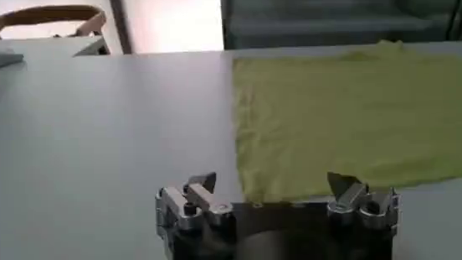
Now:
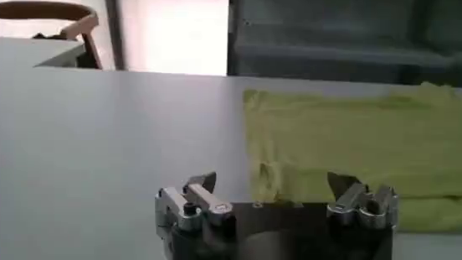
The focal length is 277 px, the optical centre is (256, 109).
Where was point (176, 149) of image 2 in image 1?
[185, 96]
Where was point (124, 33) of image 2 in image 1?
[130, 28]
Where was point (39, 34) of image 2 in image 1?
[57, 35]
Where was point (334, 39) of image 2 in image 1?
[320, 14]
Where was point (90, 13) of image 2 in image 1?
[98, 11]
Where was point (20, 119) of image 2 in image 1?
[76, 89]
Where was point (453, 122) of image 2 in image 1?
[393, 66]
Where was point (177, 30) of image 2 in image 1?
[178, 20]
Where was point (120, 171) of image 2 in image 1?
[151, 110]
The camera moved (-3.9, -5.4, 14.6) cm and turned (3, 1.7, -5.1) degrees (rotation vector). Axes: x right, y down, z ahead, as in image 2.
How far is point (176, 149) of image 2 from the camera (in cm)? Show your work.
Same point in image 1: (185, 96)
Lens distortion: small
Without the rotation = (185, 96) rotated by (-3, -1.7, 5.1) degrees = (177, 104)
Disparity in y = 104 - 149 = -45 px
Pixels from centre = 104 - 109 = -5 px
Depth = (focal length · move down - pixels from centre · move ahead) / disparity = (277 · (-5.4) - (-5) · 14.6) / (-45) = (-1495.8 - (-73)) / (-45) = -1422.8 / (-45) = 31.6 cm
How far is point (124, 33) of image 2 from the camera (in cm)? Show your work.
Same point in image 1: (130, 28)
Lens distortion: small
Without the rotation = (130, 28) rotated by (-3, -1.7, 5.1) degrees = (129, 31)
Disparity in x = 129 - 124 = 5 px, too small to triangulate
Depth ≈ 157.9 cm
